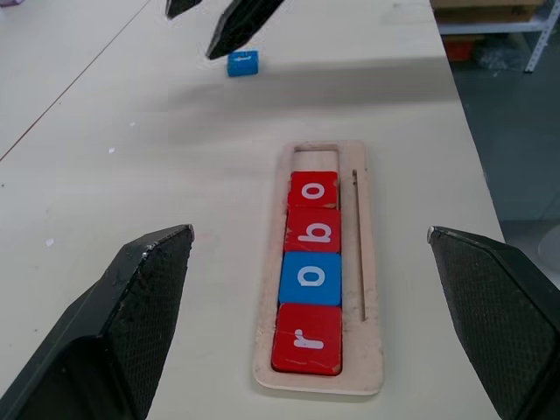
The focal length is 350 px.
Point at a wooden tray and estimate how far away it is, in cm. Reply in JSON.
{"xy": [360, 378], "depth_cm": 14.6}
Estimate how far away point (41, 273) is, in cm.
19.3
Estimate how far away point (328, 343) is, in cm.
15.2
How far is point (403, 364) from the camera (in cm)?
15.0
